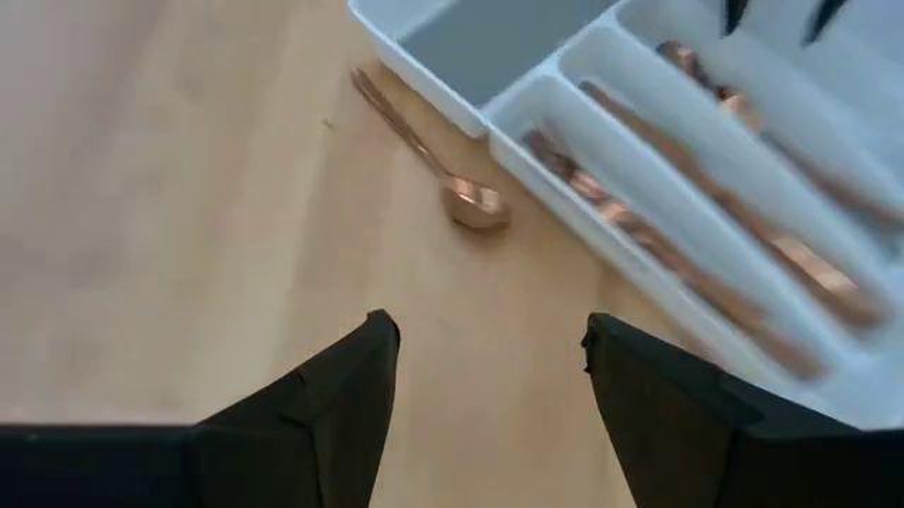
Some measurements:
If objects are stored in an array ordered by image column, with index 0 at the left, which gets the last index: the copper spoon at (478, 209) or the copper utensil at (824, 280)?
The copper utensil
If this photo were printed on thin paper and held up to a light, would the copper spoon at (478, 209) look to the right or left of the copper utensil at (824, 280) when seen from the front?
Left
